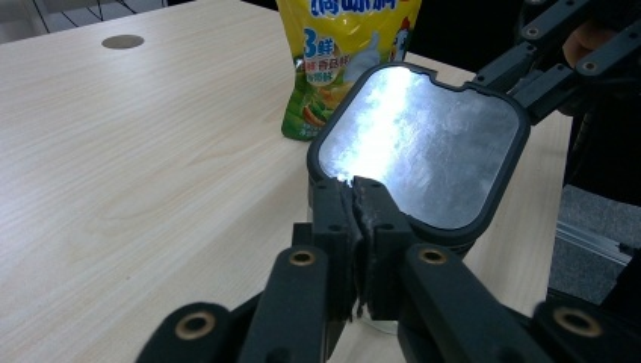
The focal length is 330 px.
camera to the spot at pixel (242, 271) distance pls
roughly 199 millimetres
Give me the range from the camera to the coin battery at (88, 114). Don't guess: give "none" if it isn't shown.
none
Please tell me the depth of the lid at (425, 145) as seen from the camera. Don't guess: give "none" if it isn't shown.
roughly 137 millimetres
